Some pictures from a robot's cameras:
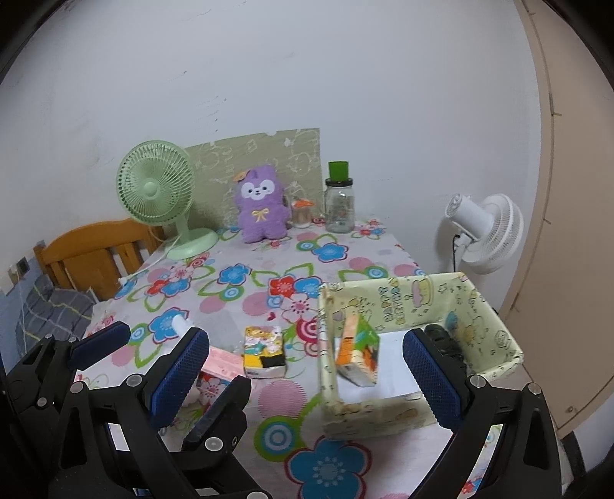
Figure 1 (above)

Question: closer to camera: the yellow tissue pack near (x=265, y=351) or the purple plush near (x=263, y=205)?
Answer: the yellow tissue pack

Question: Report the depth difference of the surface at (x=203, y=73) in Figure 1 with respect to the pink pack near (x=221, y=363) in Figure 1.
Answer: 21.5 centimeters

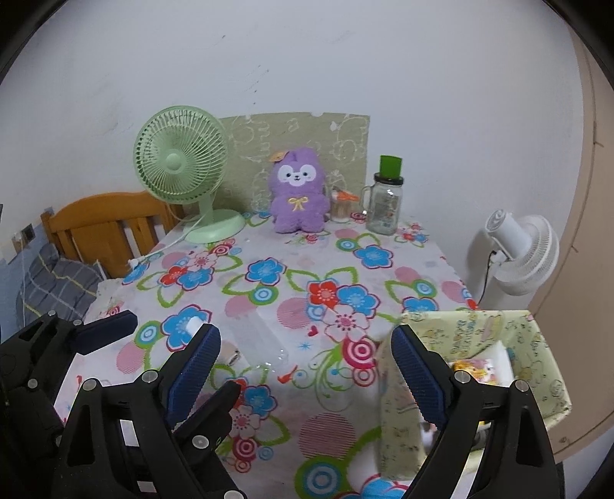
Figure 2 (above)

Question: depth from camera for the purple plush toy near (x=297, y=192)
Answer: 52.8 centimeters

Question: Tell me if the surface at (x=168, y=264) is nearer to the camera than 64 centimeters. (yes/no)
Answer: yes

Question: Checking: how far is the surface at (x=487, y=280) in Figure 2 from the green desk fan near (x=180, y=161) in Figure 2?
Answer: 91.2 centimeters

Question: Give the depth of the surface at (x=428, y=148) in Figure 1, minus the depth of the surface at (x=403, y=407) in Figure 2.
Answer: 49.6 centimeters

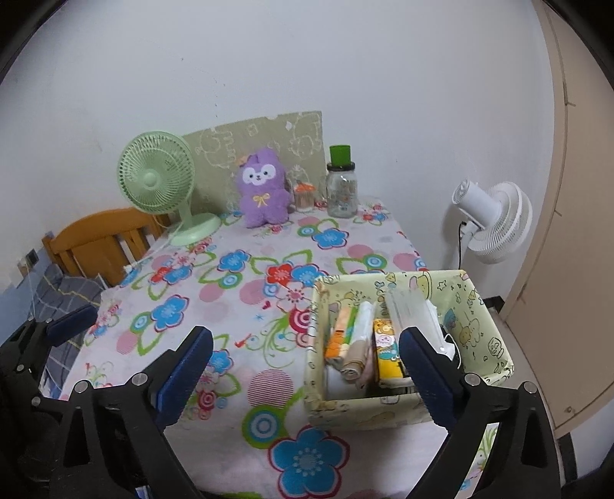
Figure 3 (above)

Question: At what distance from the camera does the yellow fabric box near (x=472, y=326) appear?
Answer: 21.4 centimeters

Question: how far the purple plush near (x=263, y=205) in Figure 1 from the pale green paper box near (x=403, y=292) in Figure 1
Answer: 43.9 centimeters

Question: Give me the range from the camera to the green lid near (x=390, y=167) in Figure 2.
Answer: 47.3 centimeters

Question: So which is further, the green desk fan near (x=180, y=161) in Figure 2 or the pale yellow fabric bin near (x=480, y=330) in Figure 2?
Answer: the green desk fan

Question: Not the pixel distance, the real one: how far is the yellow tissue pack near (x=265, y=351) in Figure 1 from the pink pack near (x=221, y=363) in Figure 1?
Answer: 6.1 centimeters

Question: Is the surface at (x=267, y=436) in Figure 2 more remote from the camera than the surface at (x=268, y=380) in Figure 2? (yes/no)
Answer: no

